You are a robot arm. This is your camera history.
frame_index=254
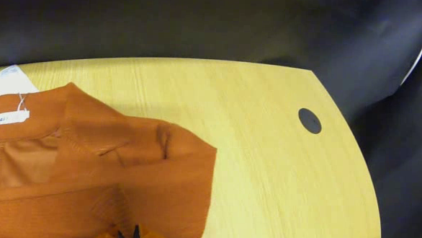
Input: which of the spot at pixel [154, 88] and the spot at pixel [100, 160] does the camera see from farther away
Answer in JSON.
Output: {"result": "spot at pixel [154, 88]"}
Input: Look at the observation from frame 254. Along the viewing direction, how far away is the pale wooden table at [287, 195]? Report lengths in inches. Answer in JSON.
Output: {"result_in": 10.4}
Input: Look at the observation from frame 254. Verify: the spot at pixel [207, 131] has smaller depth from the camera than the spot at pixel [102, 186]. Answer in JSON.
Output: {"result": false}
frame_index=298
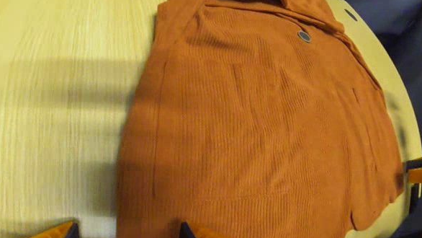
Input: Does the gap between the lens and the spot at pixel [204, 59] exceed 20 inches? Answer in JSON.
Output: {"result": false}
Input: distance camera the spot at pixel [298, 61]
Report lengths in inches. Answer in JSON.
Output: {"result_in": 10.1}
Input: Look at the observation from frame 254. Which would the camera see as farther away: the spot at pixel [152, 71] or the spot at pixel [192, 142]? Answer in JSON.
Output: {"result": "spot at pixel [152, 71]"}
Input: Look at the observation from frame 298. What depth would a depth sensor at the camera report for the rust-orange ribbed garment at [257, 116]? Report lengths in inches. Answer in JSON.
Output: {"result_in": 7.7}
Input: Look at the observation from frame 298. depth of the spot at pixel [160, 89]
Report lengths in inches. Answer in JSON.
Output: {"result_in": 6.8}
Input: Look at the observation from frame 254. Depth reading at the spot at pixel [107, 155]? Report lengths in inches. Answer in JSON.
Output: {"result_in": 8.1}
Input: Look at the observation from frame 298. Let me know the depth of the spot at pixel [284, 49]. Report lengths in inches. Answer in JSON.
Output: {"result_in": 9.9}
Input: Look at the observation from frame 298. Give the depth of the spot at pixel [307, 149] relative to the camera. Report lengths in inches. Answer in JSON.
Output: {"result_in": 8.1}
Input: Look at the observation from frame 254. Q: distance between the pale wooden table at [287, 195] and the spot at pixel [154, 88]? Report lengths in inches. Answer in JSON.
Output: {"result_in": 8.9}
